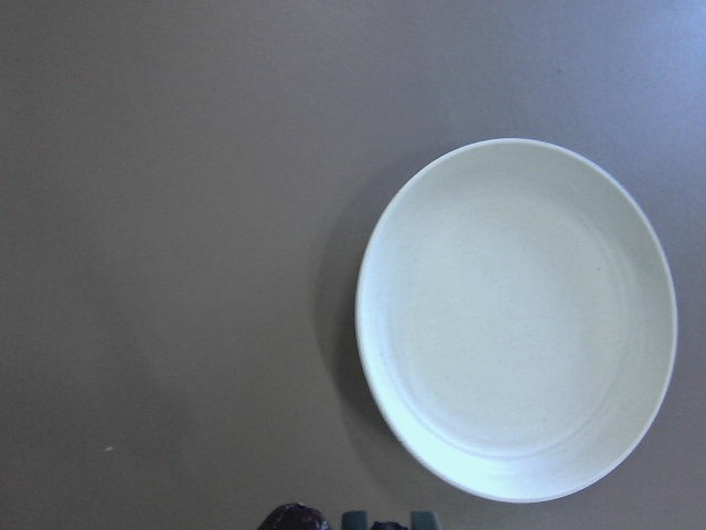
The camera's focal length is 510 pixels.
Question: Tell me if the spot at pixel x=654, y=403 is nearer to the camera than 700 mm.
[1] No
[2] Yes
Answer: 2

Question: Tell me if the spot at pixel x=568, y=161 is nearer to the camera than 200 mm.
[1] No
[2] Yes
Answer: 1

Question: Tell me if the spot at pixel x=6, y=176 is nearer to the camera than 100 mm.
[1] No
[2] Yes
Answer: 1

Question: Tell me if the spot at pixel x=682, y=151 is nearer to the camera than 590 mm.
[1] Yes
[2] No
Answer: 1

